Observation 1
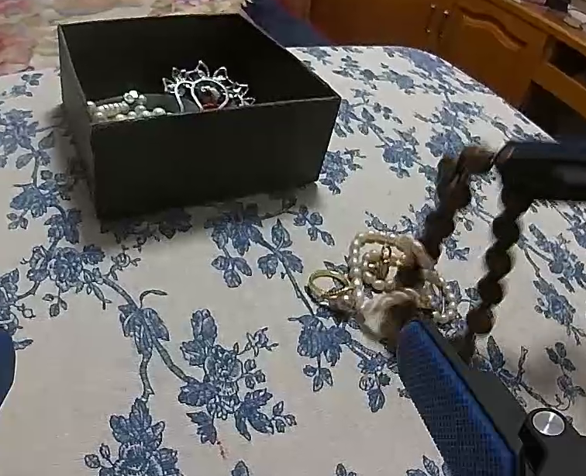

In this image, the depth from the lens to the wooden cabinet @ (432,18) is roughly 144.5 cm.
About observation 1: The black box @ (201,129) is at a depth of 20.7 cm.
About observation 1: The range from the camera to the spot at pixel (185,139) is 20.7 cm.
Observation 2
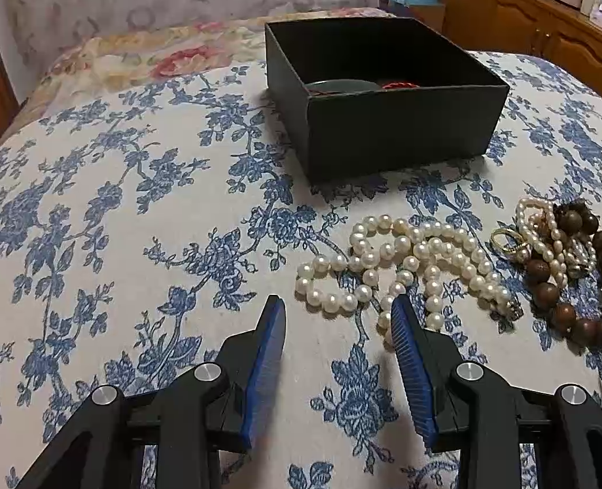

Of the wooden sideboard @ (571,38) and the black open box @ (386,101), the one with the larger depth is the wooden sideboard.
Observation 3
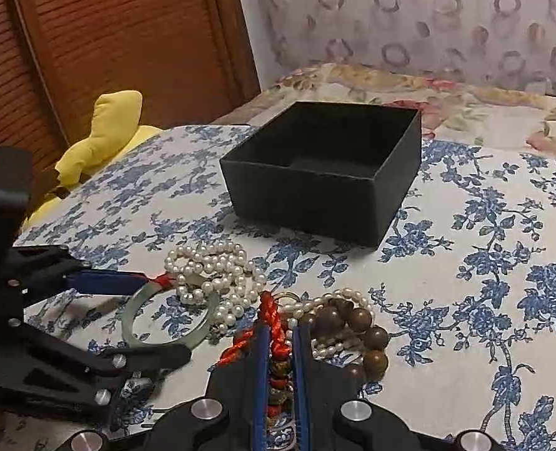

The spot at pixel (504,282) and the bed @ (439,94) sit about 116.8 cm from each other.
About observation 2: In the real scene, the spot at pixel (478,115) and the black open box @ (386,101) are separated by 6.8 cm, point to point.
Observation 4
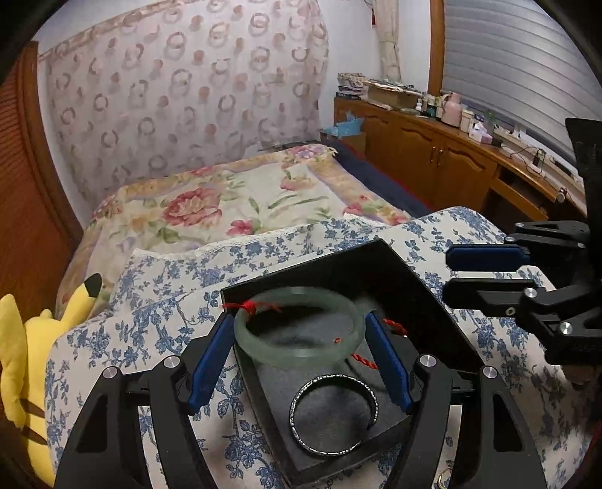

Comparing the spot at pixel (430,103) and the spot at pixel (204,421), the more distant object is the spot at pixel (430,103).
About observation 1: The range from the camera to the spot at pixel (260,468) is 15.4 cm.
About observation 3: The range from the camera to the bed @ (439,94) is 119.3 cm.
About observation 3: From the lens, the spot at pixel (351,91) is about 131.9 cm away.
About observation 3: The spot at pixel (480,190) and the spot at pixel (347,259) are 14.0 cm apart.
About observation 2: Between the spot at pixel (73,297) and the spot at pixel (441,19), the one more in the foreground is the spot at pixel (73,297).
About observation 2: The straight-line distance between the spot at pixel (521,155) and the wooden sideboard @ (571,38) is 132.1 cm.
